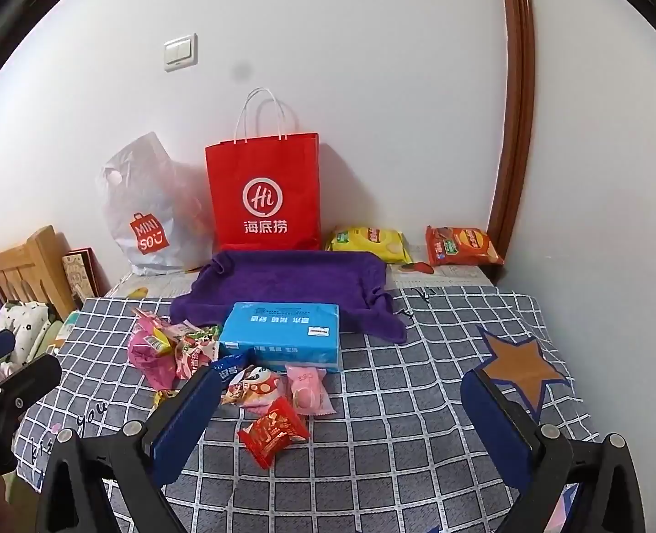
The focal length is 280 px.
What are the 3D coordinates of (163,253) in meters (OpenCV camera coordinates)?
(-0.372, -0.036, 0.561)

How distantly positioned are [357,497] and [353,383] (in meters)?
0.152

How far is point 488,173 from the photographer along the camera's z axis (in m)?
0.614

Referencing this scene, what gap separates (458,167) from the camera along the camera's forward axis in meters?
0.613

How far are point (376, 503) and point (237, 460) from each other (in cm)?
15.2

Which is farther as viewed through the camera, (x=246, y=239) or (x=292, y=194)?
(x=246, y=239)

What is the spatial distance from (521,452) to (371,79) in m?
0.658

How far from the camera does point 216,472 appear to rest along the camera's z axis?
223 millimetres

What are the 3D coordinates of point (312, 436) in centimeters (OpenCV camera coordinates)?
(-1.9, 18.3, 26.5)

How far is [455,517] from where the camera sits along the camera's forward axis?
6.74 inches

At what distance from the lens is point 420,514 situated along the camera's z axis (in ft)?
0.596

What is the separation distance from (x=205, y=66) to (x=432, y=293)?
2.302 feet

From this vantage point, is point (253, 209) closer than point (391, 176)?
Yes

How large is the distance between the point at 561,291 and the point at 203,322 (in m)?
0.688

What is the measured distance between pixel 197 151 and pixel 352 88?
1.266 feet

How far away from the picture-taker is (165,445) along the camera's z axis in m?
0.059

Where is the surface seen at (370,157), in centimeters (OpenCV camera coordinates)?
(9.4, -25.1, 61.2)

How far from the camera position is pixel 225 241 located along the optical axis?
60.4cm

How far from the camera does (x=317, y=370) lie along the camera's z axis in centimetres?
33.0

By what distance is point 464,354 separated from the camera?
0.369 meters

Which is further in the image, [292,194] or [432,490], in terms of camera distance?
[292,194]
